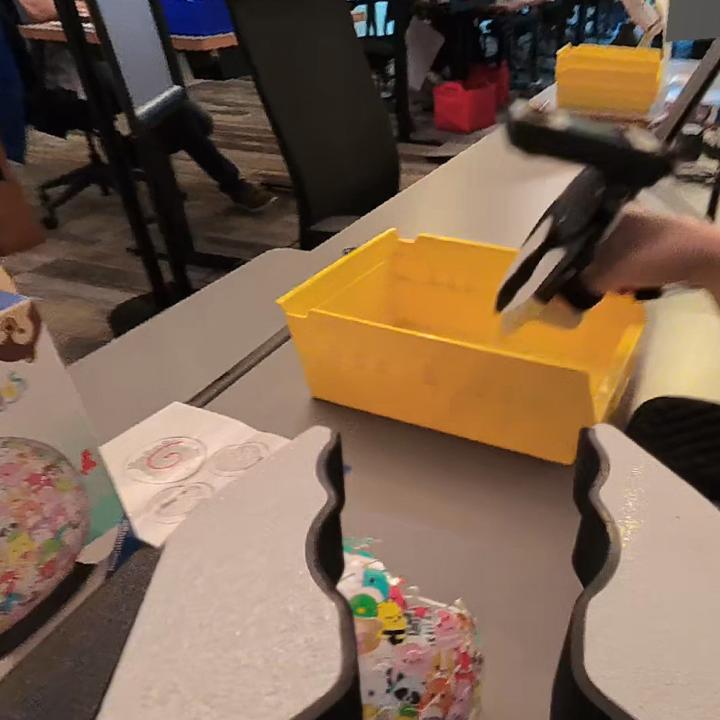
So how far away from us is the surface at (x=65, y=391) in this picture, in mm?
405
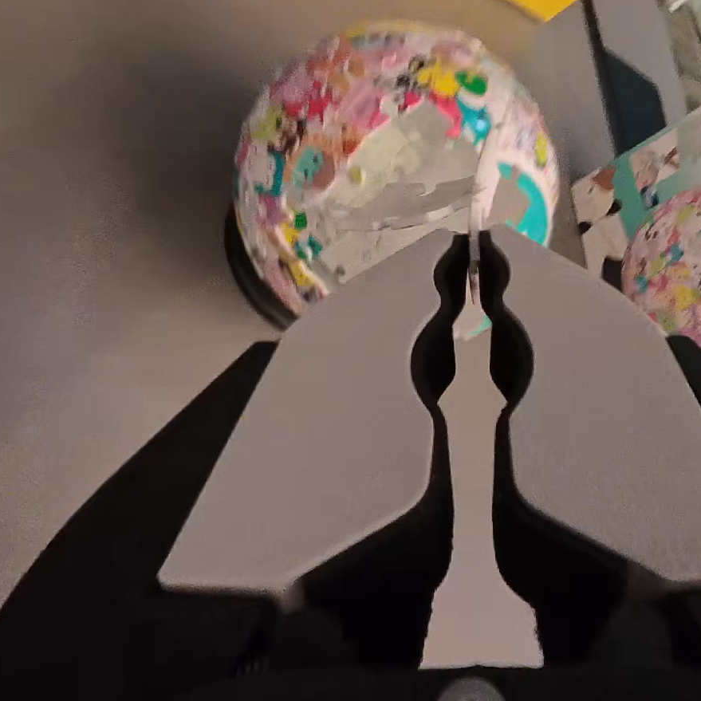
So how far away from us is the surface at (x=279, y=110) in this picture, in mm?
217
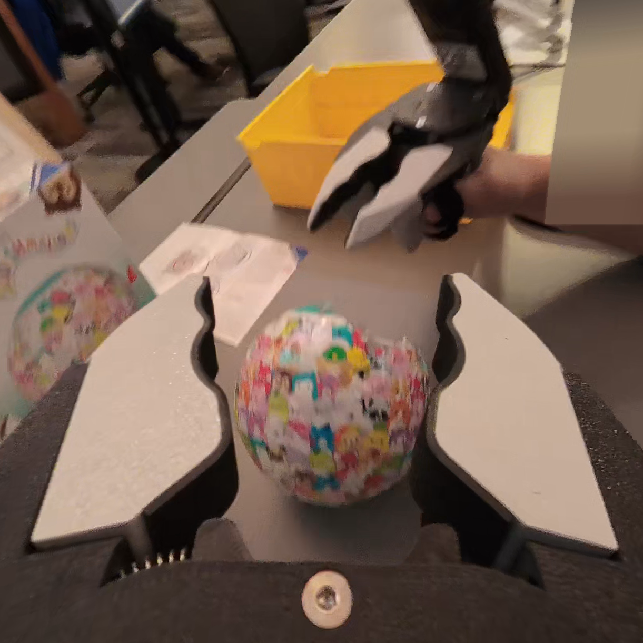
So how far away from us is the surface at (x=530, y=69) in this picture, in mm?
755
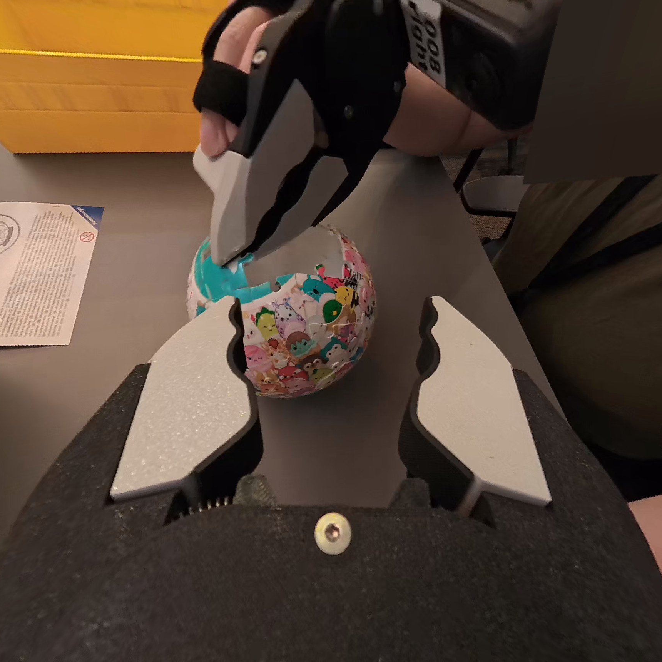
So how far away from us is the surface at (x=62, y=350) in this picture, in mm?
263
